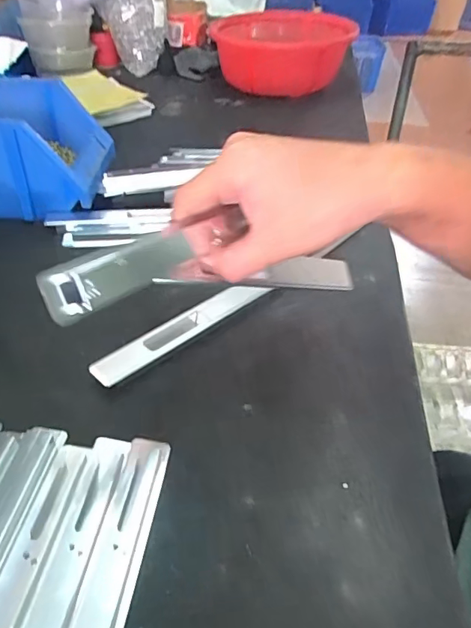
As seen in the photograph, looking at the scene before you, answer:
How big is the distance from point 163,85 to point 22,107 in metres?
0.455

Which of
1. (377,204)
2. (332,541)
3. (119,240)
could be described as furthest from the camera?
(119,240)

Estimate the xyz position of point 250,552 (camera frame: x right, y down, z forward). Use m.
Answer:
(0.009, 0.148, 0.276)

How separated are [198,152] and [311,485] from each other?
1.612ft

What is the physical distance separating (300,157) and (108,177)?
1.122 ft

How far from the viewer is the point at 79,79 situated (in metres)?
0.898

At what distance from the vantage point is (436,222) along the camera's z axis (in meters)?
0.339

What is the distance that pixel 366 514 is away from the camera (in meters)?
0.301

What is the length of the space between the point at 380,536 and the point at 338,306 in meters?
0.231

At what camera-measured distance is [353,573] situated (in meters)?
0.268

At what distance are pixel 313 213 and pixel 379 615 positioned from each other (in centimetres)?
23.5

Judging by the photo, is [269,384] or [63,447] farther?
[269,384]

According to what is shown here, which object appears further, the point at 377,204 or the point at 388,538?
the point at 377,204

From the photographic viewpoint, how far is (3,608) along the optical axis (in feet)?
0.735

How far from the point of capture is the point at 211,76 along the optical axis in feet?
3.374

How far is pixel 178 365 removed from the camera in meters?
0.406

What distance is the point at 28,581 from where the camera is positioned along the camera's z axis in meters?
0.236

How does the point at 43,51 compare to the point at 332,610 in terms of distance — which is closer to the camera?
the point at 332,610

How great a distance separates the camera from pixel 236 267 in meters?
0.326

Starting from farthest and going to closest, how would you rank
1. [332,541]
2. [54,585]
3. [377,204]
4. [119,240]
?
1. [119,240]
2. [377,204]
3. [332,541]
4. [54,585]

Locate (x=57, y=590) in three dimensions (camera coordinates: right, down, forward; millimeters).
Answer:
(-99, 154, 235)

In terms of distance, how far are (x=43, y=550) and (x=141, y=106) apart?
2.490ft

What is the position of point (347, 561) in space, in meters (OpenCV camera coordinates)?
(0.066, 0.150, 0.274)
